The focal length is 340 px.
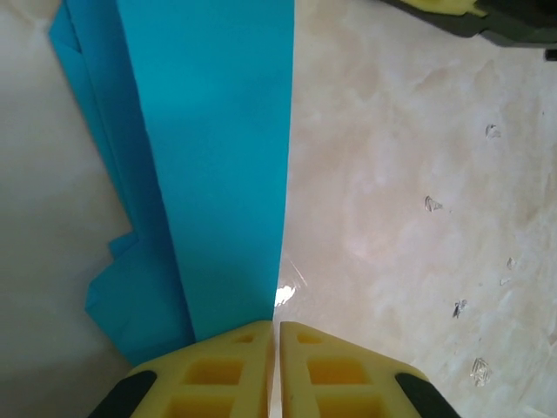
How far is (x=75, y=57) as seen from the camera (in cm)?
6.4

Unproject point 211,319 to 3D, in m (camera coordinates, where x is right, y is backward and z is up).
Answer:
(-0.015, -0.083, -0.026)

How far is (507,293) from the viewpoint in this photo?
178 millimetres

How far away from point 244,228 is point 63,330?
0.144ft

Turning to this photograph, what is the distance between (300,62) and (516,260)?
16.4cm

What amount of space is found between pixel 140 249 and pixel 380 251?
80 millimetres

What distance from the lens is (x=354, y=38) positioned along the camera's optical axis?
4.05 inches

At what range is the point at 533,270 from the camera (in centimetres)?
19.3

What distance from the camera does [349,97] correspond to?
104mm

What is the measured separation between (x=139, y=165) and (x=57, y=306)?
0.032 meters

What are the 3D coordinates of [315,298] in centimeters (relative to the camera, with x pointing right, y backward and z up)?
(1.3, -10.4, -2.6)

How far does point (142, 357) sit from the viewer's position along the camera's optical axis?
0.076 metres

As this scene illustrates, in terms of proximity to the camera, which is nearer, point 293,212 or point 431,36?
point 293,212

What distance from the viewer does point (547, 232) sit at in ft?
0.656

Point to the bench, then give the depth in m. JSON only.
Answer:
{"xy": [418, 174], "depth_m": 0.126}

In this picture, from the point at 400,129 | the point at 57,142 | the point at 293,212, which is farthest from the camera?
the point at 400,129

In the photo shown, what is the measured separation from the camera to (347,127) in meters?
0.104

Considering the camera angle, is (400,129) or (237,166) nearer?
(237,166)
